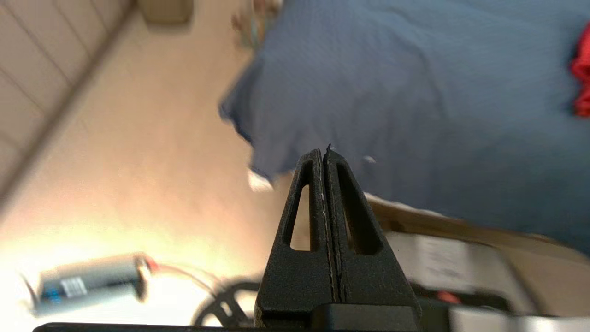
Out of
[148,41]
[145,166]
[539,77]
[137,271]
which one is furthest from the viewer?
[148,41]

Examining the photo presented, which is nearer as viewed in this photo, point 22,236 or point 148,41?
point 22,236

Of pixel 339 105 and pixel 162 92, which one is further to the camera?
pixel 162 92

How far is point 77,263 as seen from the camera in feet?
2.616

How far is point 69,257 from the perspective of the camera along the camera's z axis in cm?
79.9

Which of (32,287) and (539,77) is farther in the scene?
(32,287)

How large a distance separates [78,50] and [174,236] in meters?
0.757

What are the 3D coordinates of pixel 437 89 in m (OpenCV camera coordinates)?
(0.188, -0.108, 0.398)

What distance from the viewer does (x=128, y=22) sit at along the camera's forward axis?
45.89 inches

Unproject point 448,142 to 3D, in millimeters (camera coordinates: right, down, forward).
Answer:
(222, -42, 437)

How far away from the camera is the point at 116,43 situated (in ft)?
3.700

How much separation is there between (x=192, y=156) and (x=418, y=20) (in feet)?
2.452

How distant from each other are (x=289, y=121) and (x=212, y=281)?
1.823 ft

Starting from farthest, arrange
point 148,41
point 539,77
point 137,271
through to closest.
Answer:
point 148,41
point 137,271
point 539,77

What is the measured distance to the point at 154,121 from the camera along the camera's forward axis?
3.233 ft

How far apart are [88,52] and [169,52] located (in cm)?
27.1

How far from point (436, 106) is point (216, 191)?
26.26 inches

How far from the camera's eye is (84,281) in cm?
74.9

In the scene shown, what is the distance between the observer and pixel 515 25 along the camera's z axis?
1.323 ft

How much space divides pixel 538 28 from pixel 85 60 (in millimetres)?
1276

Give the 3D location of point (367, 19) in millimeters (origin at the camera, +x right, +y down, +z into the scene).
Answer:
(94, -201, 395)

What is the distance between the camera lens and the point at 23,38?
86.3cm

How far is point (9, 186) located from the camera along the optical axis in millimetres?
901
